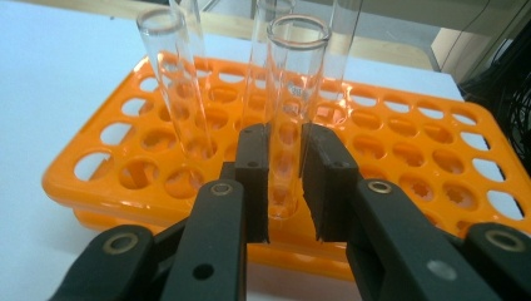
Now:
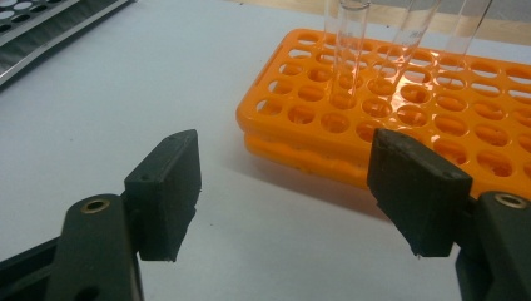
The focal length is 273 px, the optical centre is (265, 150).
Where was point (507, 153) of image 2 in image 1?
hidden
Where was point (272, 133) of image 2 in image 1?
[95, 206]
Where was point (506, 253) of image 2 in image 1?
on the gripper
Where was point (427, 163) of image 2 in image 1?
on the gripper
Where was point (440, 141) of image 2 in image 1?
hidden
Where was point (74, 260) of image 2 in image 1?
on the gripper
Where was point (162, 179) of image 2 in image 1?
on the gripper
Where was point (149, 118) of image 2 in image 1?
out of view
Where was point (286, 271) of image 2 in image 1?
out of view
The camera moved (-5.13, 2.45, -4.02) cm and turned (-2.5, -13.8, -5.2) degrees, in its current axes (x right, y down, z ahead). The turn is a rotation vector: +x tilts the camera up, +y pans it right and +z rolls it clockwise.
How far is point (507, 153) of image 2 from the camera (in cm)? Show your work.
Match in image 1: hidden, so can't triangulate
Depth by eye: about 15.2 cm
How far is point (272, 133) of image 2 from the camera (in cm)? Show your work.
Match in image 1: (95, 206)
Lens distortion: small
Without the rotation = (95, 206) rotated by (2.5, 13.8, 5.2) degrees = (173, 177)
Disparity in x = 173 - 272 = -99 px
Pixels from centre = 173 - 265 = -92 px
Depth = (focal length * move right - pixels from centre * move ahead) / disparity = (273 * (-5.13) - (-92) * (-4.02)) / (-99) = (-1400.49 - 369.84) / (-99) = -1770.33 / (-99) = 17.9 cm
